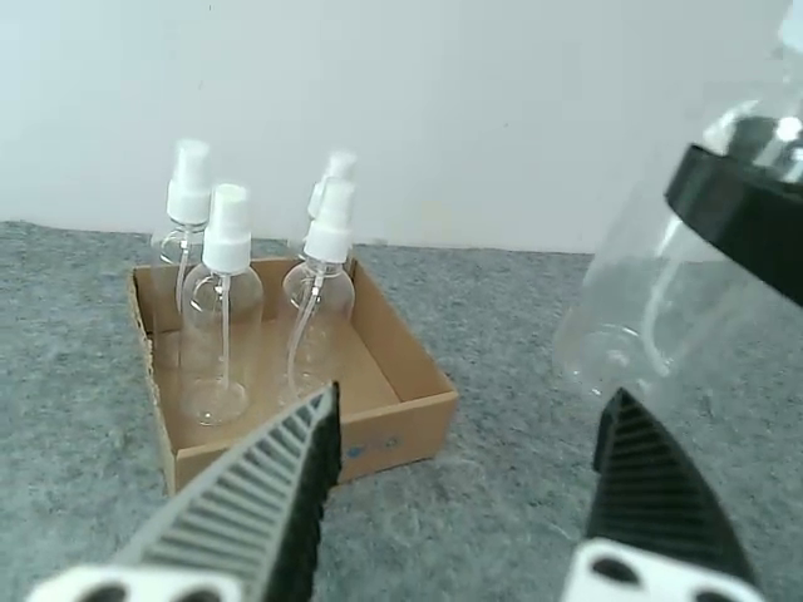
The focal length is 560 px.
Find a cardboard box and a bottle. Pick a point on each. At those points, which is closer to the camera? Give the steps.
Cardboard box: at (392, 388), depth ≈ 39.6 cm
Bottle: at (221, 304), depth ≈ 29.5 cm
Comparison: 29.5 < 39.6
Closer to the camera: bottle
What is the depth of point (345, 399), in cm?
37.7
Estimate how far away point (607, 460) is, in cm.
10.0
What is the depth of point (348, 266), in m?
0.424
